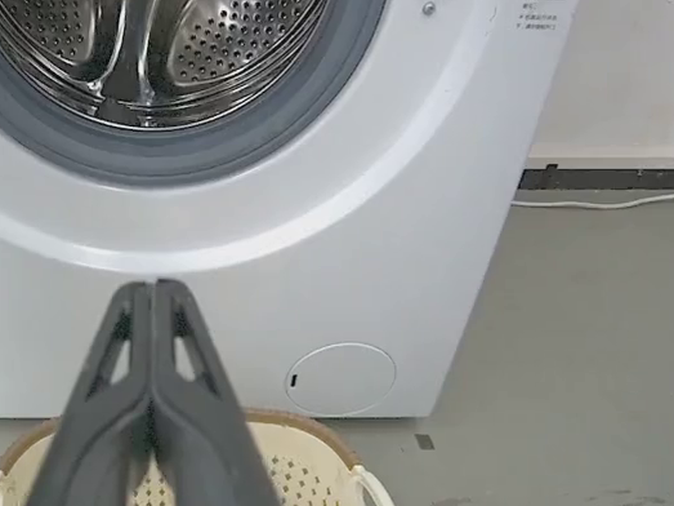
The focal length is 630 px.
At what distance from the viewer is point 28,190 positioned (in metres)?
0.494

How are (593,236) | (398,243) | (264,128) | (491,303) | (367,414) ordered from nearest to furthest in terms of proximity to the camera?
1. (264,128)
2. (398,243)
3. (367,414)
4. (491,303)
5. (593,236)

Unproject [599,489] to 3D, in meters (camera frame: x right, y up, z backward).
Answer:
(0.268, -0.249, -0.741)

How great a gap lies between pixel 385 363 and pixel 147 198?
0.991ft

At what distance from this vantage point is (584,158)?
1255mm

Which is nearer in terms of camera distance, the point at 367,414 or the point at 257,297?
the point at 257,297

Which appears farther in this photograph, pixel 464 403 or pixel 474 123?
pixel 464 403

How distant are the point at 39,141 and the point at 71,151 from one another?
27 millimetres

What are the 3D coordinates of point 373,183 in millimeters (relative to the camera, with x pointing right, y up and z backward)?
(26, 57, -548)

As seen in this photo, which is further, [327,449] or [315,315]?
[315,315]

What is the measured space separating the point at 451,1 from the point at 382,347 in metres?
0.326

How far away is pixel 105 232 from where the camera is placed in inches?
20.94

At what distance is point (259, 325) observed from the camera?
610 mm

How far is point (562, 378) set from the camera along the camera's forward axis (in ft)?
2.869

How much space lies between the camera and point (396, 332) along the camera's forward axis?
64.9 centimetres

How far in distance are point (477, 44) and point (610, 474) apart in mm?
506

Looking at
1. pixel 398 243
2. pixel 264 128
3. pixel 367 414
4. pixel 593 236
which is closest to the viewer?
pixel 264 128

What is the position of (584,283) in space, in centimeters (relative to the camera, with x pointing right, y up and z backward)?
(35.4, -4.6, -105.3)

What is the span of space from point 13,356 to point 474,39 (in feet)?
1.619

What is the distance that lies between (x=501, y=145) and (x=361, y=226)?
125mm

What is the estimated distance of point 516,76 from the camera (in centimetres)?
51.4

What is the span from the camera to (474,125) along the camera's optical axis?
53.0 cm

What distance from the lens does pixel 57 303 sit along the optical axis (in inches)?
21.44
